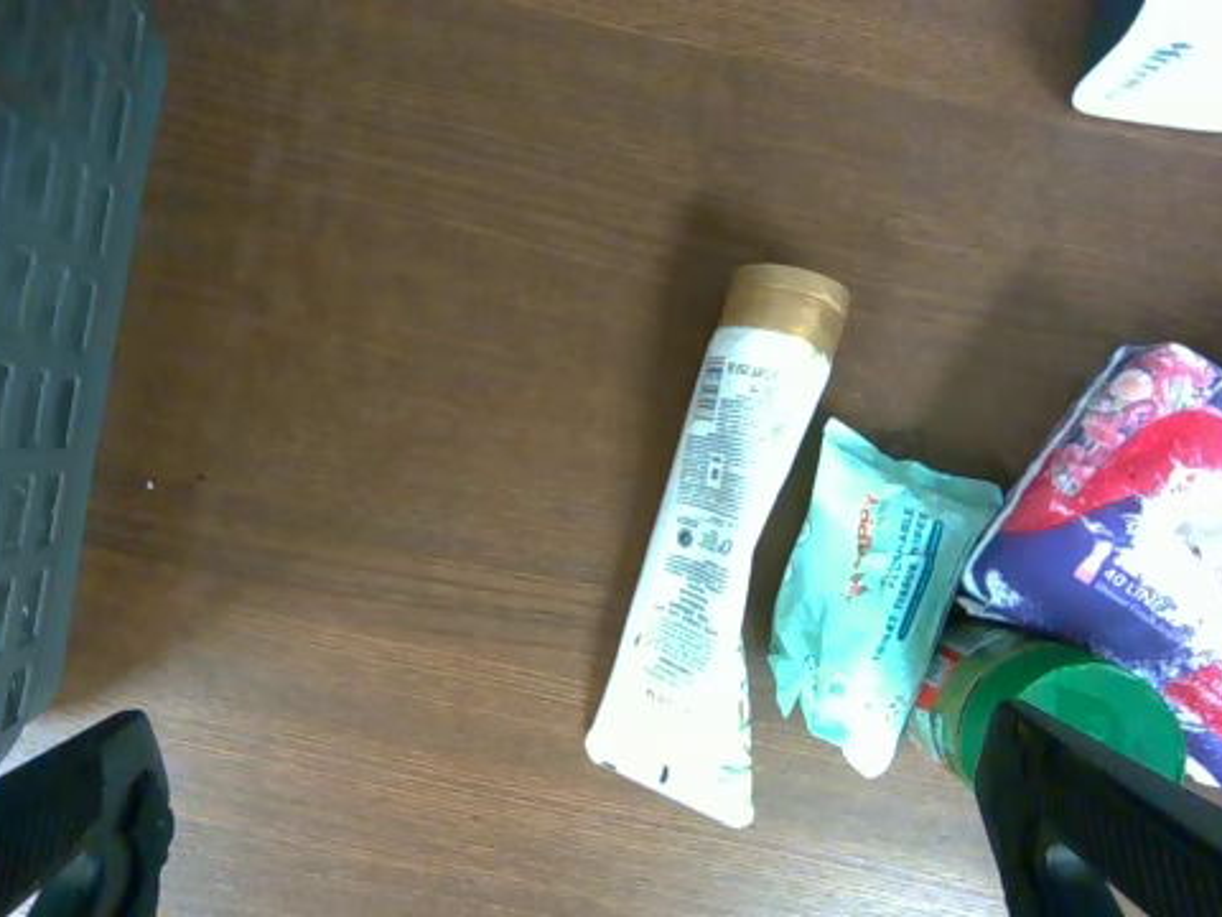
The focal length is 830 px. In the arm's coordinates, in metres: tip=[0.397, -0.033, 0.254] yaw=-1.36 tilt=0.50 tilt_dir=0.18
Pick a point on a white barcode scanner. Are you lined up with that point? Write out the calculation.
White barcode scanner: at (1213, 64)
Spot straight below the gripper: (564, 564)
Gap right in the image ~ 0.253 m
Gap up in the image ~ 0.199 m
Image right, in the arm's axes = (cos(yaw), sin(yaw)) = (cos(-1.36), sin(-1.36)) = (0.209, -0.978)
Image up, in the arm's axes = (-sin(yaw), cos(yaw)) = (0.978, 0.209)
Move = gap right * image right + gap up * image up = 0.253 * (0.209, -0.978) + 0.199 * (0.978, 0.209) = (0.247, -0.206) m
Goal = tip + move = (0.397, -0.033) + (0.247, -0.206) = (0.644, -0.239) m
Length of the move = sqrt(0.247**2 + (-0.206)**2) = 0.322 m
Lined up (within 0.02 m)? 0.322 >= 0.02, so no
